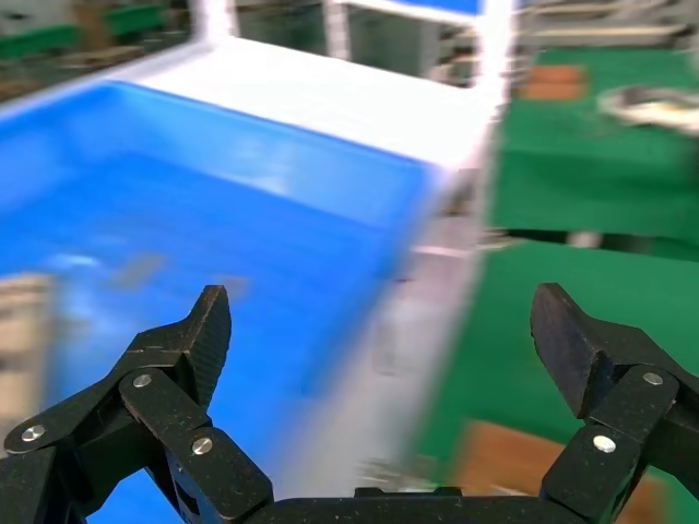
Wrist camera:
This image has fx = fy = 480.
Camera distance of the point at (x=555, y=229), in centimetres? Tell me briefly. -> The point at (x=555, y=229) sits about 132.9 centimetres away.
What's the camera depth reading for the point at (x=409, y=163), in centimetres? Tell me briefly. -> About 38.8 centimetres from the camera.
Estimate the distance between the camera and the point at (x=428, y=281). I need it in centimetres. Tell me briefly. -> The camera is 96.8 centimetres from the point at (x=428, y=281).
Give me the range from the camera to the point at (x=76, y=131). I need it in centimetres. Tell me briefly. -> The point at (x=76, y=131) sits about 44.6 centimetres away.
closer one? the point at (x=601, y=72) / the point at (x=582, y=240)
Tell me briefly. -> Looks like the point at (x=582, y=240).
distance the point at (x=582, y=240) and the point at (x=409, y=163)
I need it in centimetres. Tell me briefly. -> It's about 109.3 centimetres.
